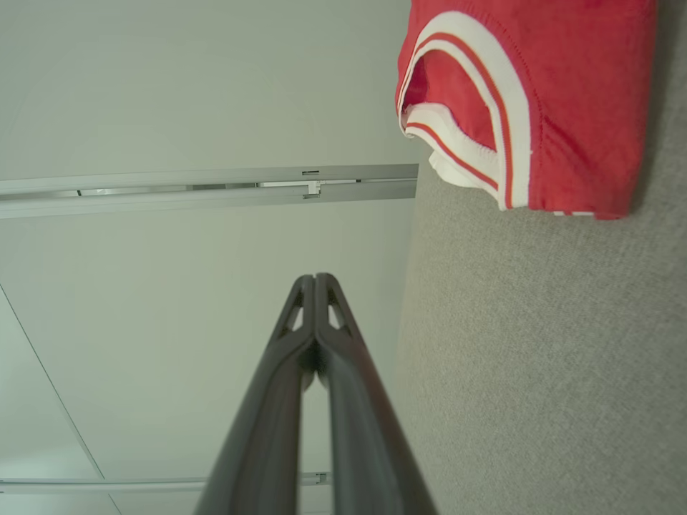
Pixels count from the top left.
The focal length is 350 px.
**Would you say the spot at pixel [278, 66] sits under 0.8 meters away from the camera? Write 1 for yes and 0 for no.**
1

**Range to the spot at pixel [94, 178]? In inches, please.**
20.5

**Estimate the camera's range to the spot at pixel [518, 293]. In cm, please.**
19.5

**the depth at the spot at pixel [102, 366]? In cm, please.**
68.0

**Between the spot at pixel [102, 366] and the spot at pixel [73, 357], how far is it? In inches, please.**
2.4

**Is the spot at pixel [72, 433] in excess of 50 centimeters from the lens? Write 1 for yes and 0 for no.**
1

